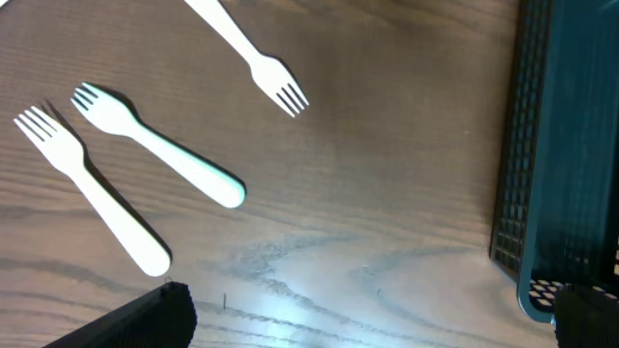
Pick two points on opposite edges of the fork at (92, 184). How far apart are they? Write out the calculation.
True size ≈ 16.8 cm
Edges: (28, 110), (166, 270)
Apparent size = √((166 − 28)² + (270 − 110)²) = 211 px
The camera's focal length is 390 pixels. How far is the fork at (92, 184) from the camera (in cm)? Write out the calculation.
Distance = focal length × true size / apparent size = 390 × 16.8 / 211 = 31.1 cm
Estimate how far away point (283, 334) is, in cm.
31.7
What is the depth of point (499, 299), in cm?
33.3
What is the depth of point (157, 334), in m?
0.084
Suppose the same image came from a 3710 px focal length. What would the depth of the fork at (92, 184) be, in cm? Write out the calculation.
Distance = focal length × true size / apparent size = 3710 × 16.8 / 211 = 295.4 cm
